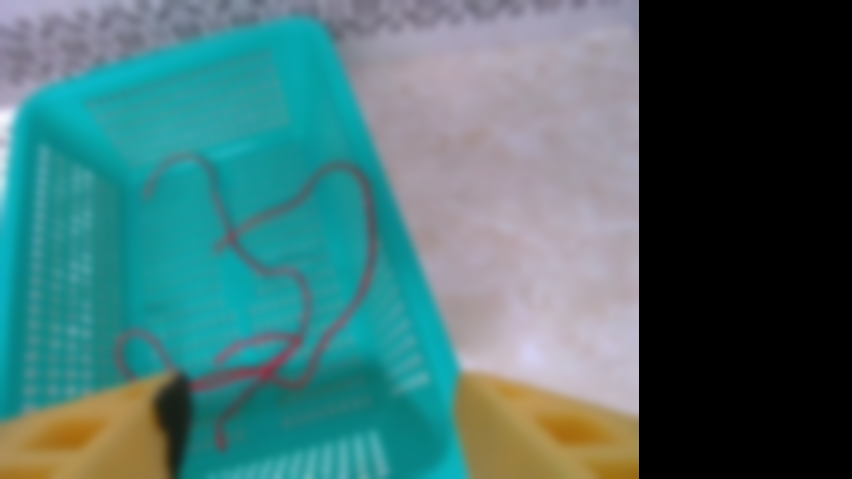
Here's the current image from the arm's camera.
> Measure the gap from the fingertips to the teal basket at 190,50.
approximately 31.9 cm
